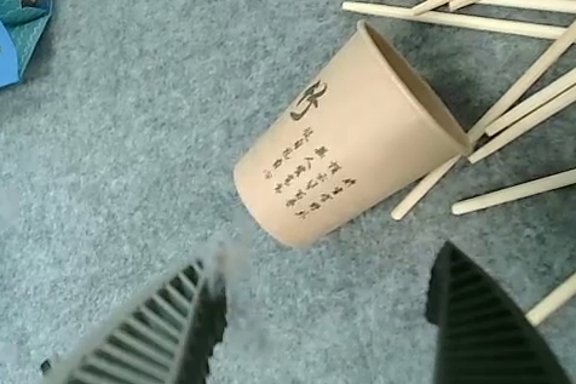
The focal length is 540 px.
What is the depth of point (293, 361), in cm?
27.1
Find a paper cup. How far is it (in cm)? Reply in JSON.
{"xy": [366, 127], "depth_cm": 21.1}
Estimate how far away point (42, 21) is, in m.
0.44
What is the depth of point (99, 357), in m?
0.09
